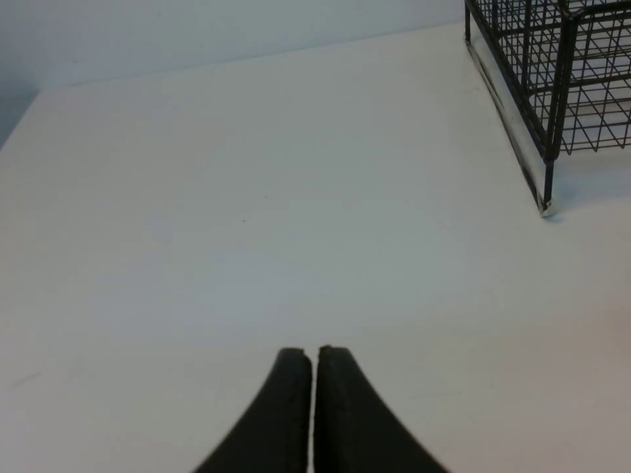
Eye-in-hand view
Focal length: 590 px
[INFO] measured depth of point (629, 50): 453 mm
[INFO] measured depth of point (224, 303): 340 mm
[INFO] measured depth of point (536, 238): 339 mm
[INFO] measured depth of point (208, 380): 301 mm
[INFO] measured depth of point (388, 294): 325 mm
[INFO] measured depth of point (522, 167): 389 mm
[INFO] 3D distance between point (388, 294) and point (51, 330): 197 mm
